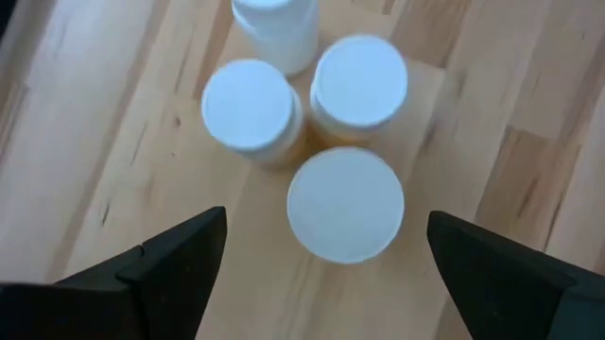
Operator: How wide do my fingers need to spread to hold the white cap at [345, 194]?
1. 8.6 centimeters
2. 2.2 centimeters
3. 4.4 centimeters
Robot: 3
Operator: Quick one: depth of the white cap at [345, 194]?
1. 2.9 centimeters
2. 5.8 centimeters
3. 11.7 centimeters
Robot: 3
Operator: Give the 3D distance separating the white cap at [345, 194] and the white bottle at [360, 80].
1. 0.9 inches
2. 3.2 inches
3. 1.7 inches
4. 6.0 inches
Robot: 3
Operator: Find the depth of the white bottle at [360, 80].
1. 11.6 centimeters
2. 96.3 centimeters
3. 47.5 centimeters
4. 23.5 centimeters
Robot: 1
